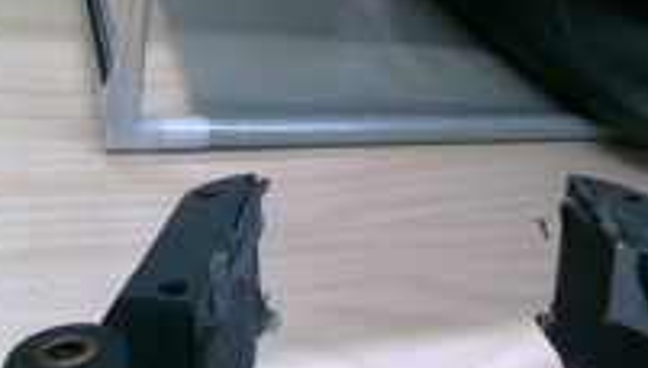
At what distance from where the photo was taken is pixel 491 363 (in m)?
0.21

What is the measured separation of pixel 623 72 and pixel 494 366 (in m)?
0.17

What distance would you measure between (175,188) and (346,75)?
4.19 inches

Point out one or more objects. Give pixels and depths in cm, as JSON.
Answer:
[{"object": "rack", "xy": [127, 108], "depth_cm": 23.3}]

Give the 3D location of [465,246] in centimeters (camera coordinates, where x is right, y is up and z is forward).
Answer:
(5.2, -2.3, 25.3)

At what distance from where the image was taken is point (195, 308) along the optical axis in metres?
0.07

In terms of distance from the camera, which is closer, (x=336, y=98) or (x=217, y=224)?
(x=217, y=224)

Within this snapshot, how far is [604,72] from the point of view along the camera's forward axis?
1.017 feet

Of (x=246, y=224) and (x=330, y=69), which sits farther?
(x=330, y=69)

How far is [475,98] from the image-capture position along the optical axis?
1.057 feet

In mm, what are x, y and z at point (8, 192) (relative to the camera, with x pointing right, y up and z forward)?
(-98, -3, 221)

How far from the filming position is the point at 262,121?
26.3 cm

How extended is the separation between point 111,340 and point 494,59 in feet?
1.04

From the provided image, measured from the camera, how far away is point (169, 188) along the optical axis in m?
0.24

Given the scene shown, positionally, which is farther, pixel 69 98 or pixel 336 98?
pixel 336 98

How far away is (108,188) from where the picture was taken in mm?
232

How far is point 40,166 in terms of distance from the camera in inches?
9.15

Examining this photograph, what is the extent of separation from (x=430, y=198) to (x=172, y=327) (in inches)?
7.97
